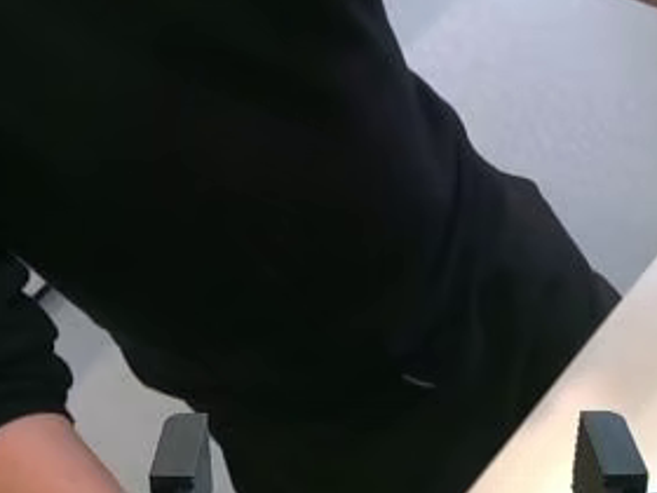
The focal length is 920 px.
Camera-to-surface at x=442, y=318 range in centimetres? Digits only.
Answer:
76.0
Estimate how far from the lens the surface at x=327, y=130 is. I need it in centimetres. Digits only.
Answer:
64.5
How far would I have to move to get from the surface at x=320, y=301 to the surface at x=529, y=137 in a straight line in centimetres? Digits only.
Answer:
95.0
Between the surface at x=343, y=287 and the surface at x=442, y=318, what's the distance in centimetres? Digits only.
Answer:
11.1
So how far is the surface at x=15, y=90 from the surface at x=26, y=165 in centimetres? Digits only.
Answer:
4.8
Between the surface at x=529, y=137 and the surface at x=343, y=287, what's closest to the camera?
Answer:
surface at x=343, y=287
The surface at x=26, y=165 — depth in centimetres? Digits only.
Answer:
56.9
